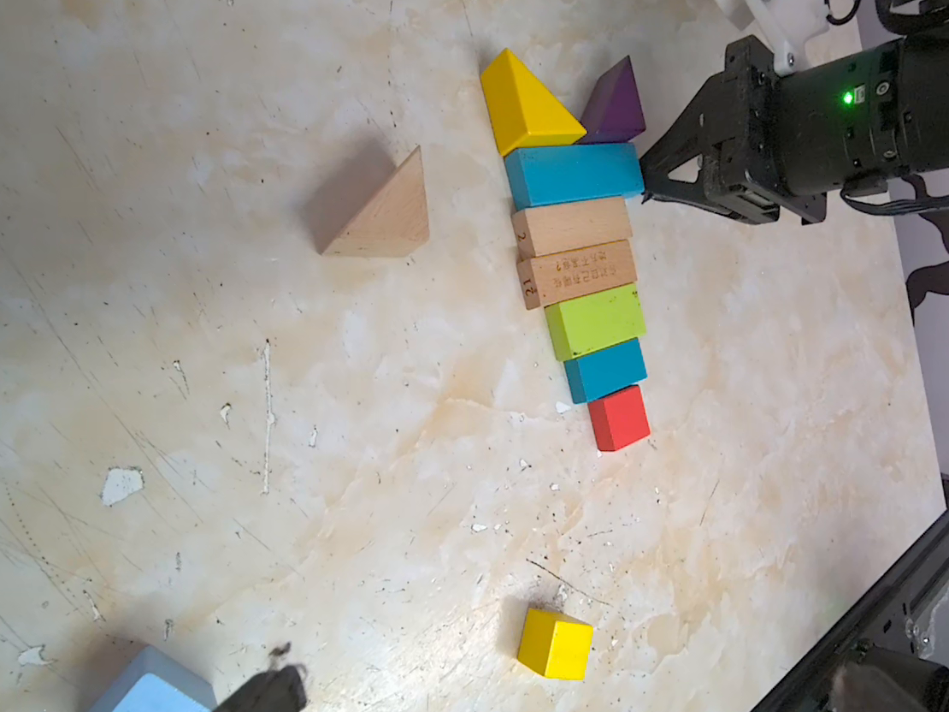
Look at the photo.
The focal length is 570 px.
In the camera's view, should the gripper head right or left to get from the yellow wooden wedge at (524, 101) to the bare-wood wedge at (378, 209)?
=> left
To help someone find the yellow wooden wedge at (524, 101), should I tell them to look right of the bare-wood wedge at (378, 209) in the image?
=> yes
